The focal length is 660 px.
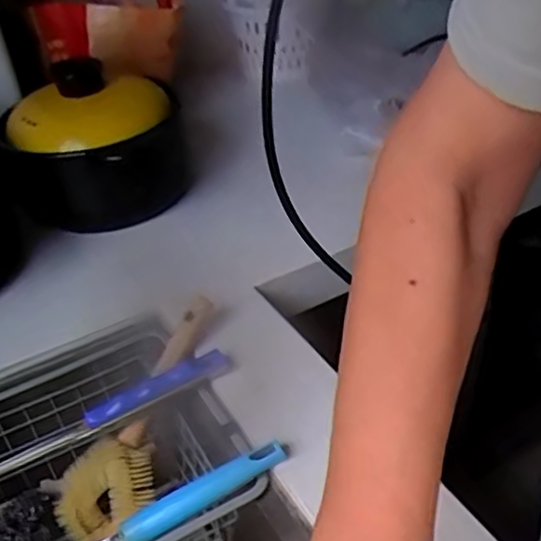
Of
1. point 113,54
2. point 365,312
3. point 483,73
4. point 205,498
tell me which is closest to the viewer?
point 483,73

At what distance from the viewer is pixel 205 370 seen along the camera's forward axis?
0.563 m

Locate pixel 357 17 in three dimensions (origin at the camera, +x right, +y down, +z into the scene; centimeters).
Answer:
(13.4, -38.9, 105.0)

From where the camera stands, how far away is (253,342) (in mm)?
582

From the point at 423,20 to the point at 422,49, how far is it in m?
0.048

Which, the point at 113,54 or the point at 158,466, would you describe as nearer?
the point at 158,466

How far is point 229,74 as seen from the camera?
3.466 feet

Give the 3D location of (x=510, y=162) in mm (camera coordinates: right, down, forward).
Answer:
(108, -48, 303)

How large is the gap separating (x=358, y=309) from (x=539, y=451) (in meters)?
1.002

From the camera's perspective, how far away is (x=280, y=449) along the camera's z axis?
1.614ft

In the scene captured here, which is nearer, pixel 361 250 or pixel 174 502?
pixel 361 250

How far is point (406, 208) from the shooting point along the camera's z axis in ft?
1.024

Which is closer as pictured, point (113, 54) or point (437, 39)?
point (113, 54)

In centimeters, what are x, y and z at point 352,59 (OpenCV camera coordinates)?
(12.7, -32.8, 105.8)

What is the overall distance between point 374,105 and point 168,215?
347 millimetres

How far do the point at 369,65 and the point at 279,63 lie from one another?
147 millimetres

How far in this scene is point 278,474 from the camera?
476mm

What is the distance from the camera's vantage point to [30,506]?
56.9 centimetres

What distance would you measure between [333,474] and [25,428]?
0.393m

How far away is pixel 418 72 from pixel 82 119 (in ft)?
2.132

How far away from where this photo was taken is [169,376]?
0.548 meters

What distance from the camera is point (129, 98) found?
0.748 m

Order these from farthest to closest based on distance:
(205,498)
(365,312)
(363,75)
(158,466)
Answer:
(363,75)
(158,466)
(205,498)
(365,312)
